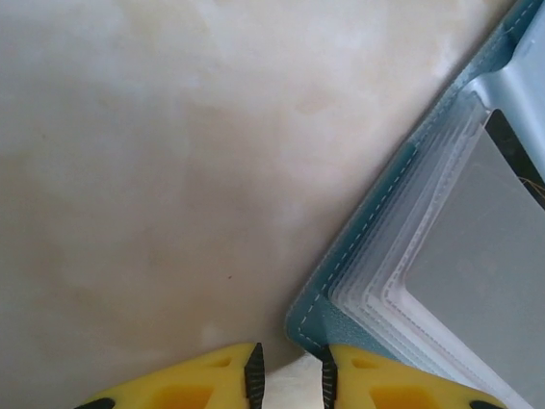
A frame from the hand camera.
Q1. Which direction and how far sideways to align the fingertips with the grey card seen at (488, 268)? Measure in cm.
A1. 5.2 to the right

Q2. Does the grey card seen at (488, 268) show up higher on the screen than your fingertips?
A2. yes

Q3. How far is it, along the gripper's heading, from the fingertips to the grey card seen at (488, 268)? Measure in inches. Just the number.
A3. 0.6

